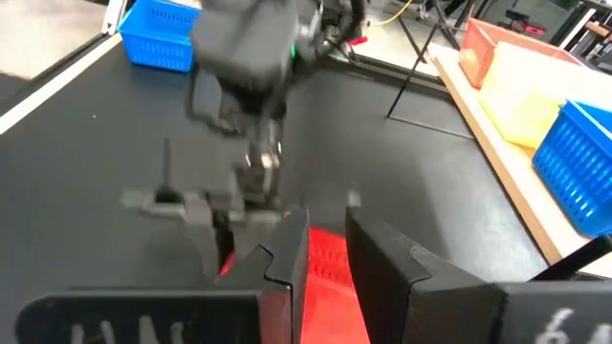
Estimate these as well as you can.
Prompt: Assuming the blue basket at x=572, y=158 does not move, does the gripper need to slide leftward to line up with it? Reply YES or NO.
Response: NO

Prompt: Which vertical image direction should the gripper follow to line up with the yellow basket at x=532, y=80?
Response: Up

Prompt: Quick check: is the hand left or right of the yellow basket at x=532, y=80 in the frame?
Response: Left

